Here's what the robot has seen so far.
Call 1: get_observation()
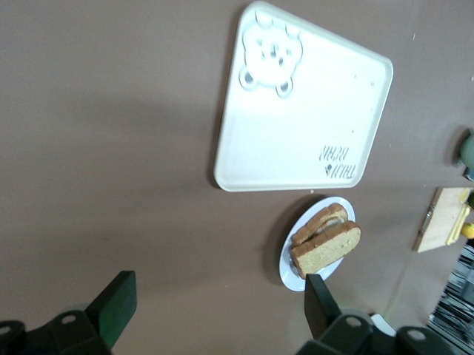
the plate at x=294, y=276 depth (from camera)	59 cm
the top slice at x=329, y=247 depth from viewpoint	54 cm
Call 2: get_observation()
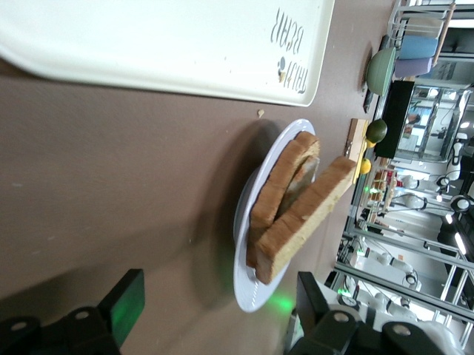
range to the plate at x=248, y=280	29 cm
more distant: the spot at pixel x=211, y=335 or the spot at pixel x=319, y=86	the spot at pixel x=319, y=86
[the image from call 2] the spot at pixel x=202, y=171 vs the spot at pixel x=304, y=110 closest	the spot at pixel x=202, y=171
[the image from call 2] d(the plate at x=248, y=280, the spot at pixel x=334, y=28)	40 cm
